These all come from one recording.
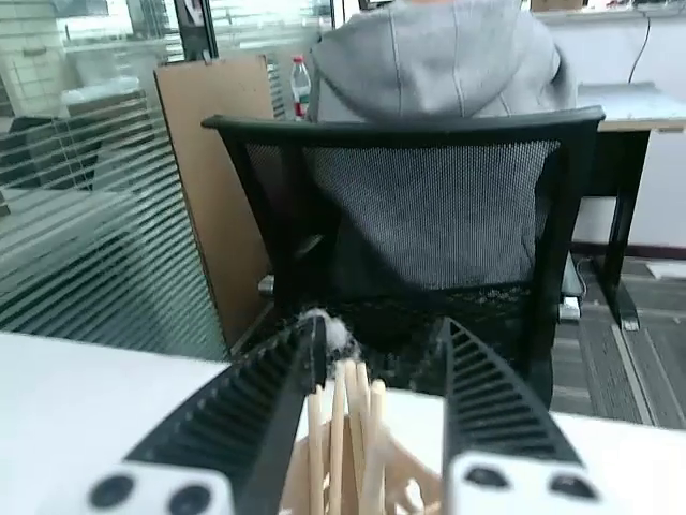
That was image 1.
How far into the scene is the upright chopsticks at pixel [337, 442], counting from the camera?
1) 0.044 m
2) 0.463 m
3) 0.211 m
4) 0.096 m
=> 3)
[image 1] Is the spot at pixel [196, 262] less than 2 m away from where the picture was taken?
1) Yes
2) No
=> 1)
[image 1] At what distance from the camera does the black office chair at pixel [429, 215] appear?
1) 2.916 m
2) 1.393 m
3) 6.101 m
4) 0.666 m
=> 4)
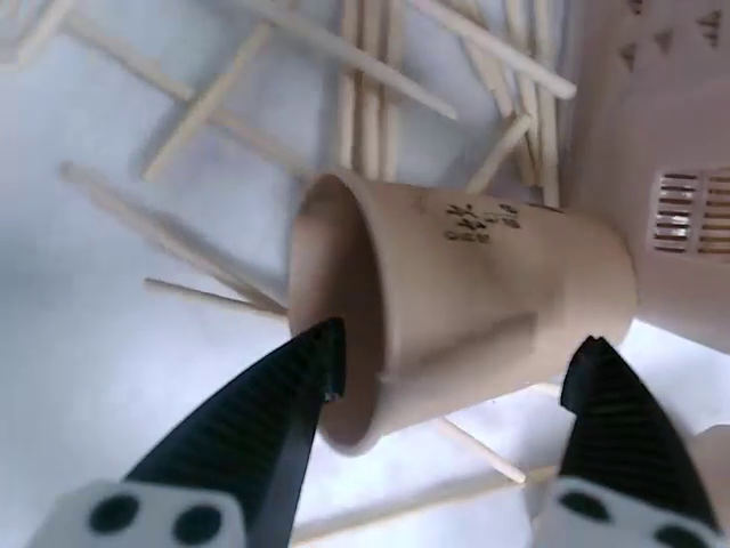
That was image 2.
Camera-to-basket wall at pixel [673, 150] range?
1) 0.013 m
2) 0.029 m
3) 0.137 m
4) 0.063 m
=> 3)
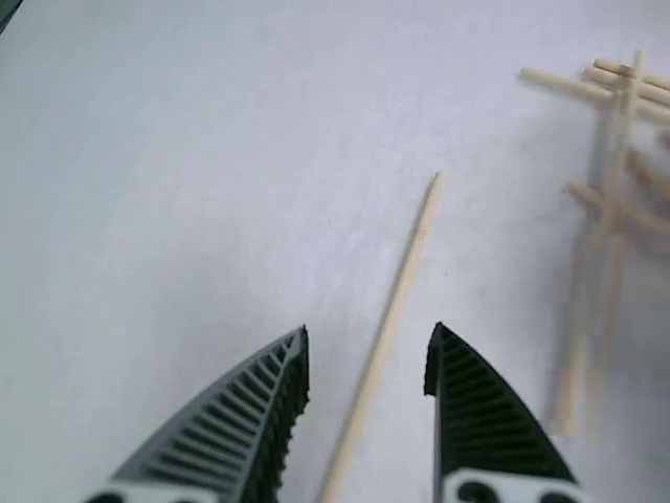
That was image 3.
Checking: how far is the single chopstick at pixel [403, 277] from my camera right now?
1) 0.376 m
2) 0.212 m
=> 2)
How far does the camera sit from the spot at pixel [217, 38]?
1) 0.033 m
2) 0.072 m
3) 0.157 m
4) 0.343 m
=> 4)
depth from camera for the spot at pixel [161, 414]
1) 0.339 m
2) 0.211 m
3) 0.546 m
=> 2)
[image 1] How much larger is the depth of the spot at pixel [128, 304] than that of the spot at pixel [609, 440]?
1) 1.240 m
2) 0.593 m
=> 2)
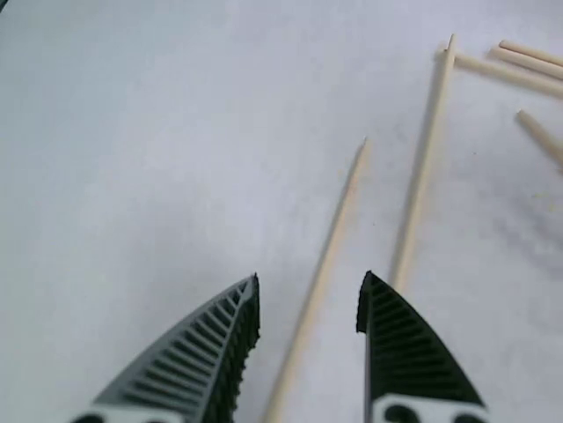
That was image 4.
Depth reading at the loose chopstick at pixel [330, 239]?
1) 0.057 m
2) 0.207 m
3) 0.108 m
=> 2)
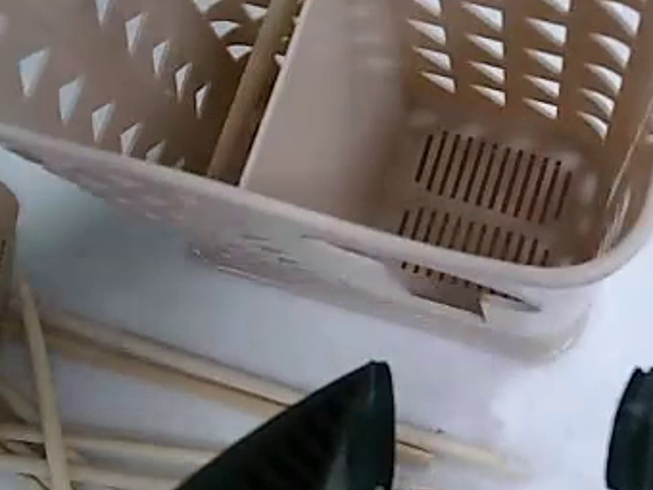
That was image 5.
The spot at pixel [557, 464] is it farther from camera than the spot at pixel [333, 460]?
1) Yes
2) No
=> 1)
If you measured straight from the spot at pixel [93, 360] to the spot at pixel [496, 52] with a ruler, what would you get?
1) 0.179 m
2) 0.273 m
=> 1)
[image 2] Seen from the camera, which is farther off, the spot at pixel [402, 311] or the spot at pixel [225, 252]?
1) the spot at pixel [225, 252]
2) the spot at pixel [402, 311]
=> 1)
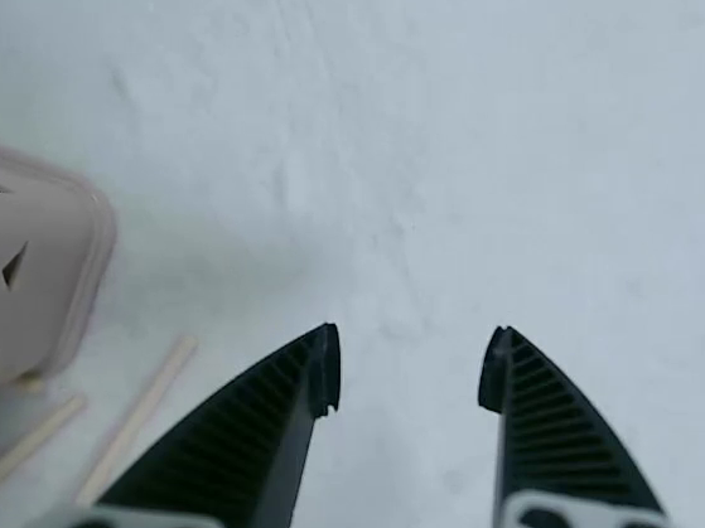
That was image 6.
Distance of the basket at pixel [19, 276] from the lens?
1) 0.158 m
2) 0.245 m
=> 1)
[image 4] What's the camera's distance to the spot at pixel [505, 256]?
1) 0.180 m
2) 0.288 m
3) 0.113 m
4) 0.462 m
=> 1)
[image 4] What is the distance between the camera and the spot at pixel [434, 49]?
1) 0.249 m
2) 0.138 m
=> 1)
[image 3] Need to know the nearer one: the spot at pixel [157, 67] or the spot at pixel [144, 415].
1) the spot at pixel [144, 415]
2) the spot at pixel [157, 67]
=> 1)
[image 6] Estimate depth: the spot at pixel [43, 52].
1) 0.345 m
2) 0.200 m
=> 2)
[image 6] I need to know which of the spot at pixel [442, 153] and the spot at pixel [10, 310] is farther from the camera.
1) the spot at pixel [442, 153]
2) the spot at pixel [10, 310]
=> 1)
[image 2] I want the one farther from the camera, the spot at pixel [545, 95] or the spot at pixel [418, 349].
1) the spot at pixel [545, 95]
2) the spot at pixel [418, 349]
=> 1)
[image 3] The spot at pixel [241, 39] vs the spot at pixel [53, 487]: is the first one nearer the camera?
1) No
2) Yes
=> 1)
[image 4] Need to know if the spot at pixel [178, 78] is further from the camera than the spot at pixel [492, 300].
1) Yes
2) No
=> 1)
